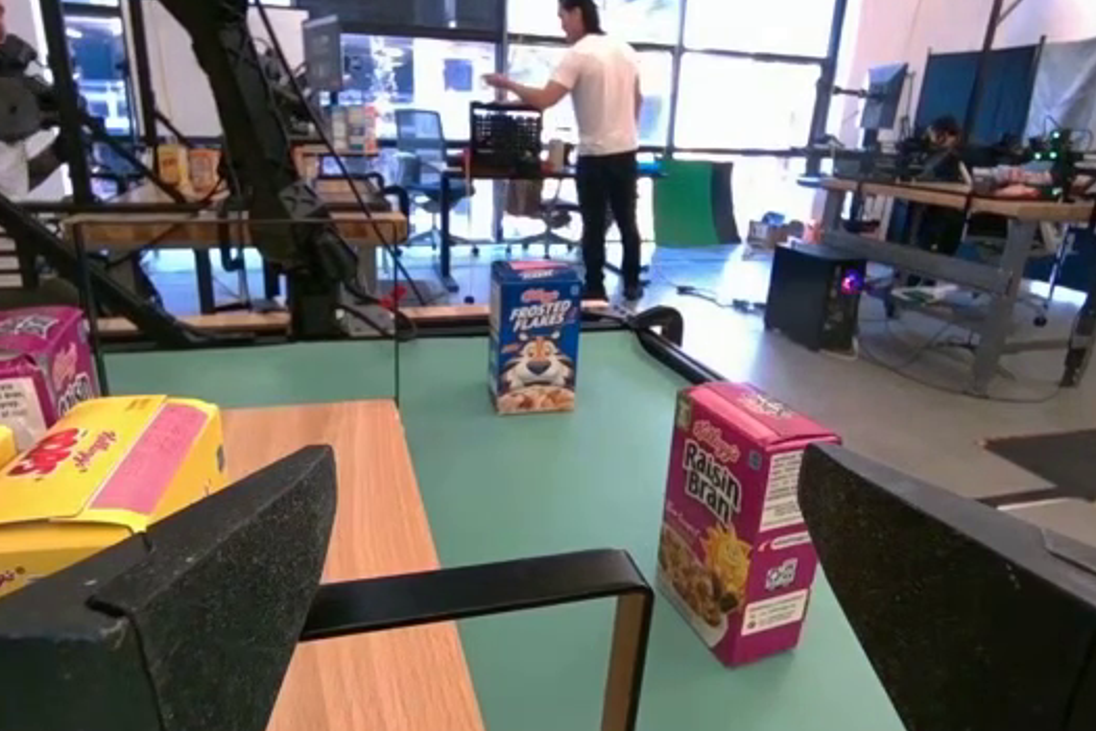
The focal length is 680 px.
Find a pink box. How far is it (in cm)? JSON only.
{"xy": [735, 544], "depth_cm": 31.7}
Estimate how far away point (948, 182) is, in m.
3.507
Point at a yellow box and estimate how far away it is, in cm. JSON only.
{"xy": [122, 464], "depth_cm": 15.4}
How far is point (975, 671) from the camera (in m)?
0.073
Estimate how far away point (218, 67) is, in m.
0.596
